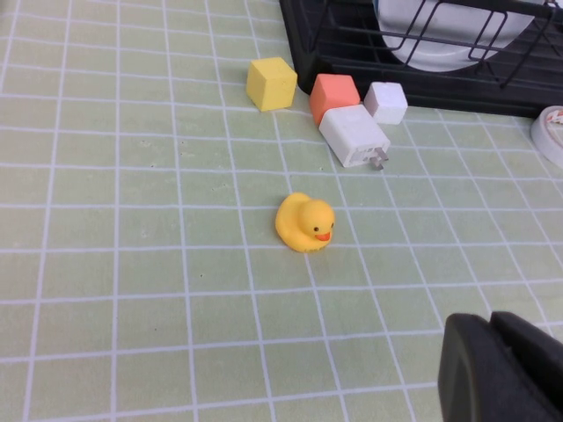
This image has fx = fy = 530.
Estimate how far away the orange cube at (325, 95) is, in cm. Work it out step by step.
Physical size ≈ 4.7 cm
Edge pixels: (310, 104), (353, 81)
Size in the image = sqrt((353 - 310)^2 + (104 - 81)^2) = 49 px
Depth = focal length * physical size / size in the image = 530 * 4.7 / 49 = 50.8 cm
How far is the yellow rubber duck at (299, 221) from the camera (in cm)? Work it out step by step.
Physical size ≈ 4.8 cm
Edge pixels: (277, 214), (332, 233)
Size in the image = sqrt((332 - 277)^2 + (233 - 214)^2) = 58 px
Depth = focal length * physical size / size in the image = 530 * 4.8 / 58 = 43.9 cm
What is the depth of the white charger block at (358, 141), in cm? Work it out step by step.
Physical size ≈ 6.1 cm
Edge pixels: (336, 108), (371, 161)
Size in the image = sqrt((371 - 336)^2 + (161 - 108)^2) = 64 px
Depth = focal length * physical size / size in the image = 530 * 6.1 / 64 = 50.5 cm
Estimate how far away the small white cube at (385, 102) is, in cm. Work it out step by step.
Physical size ≈ 4.2 cm
Edge pixels: (384, 123), (387, 82)
Size in the image = sqrt((387 - 384)^2 + (123 - 82)^2) = 41 px
Depth = focal length * physical size / size in the image = 530 * 4.2 / 41 = 54.3 cm
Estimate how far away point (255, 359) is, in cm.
36.0
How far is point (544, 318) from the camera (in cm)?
44.0
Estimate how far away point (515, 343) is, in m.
0.096
